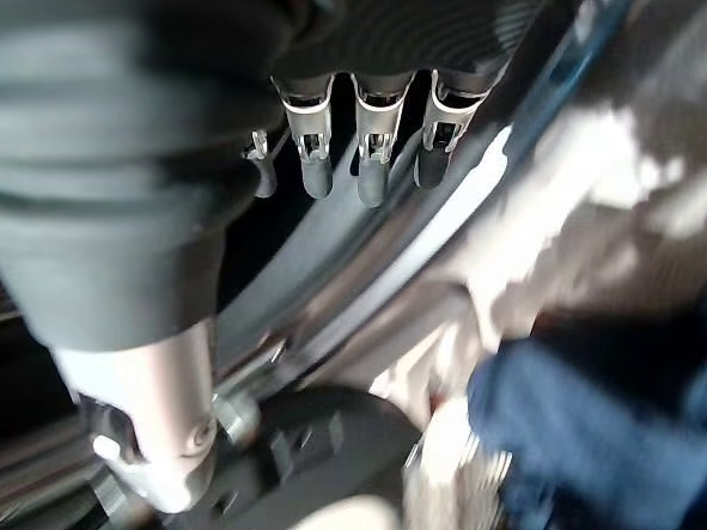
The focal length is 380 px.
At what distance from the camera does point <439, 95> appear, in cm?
12.1 cm

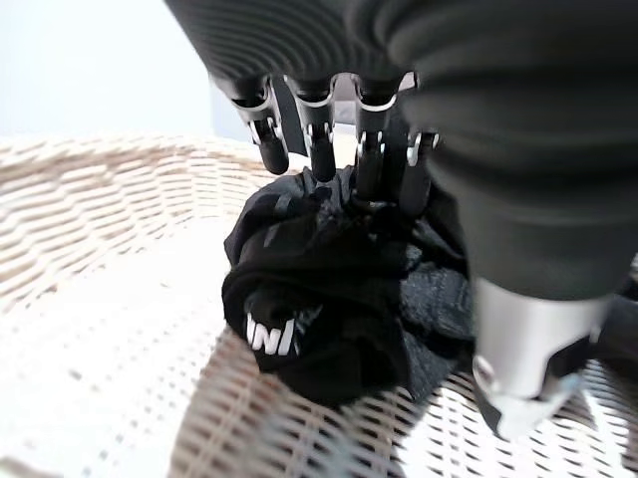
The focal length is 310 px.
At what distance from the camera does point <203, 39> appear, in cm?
7.2 cm

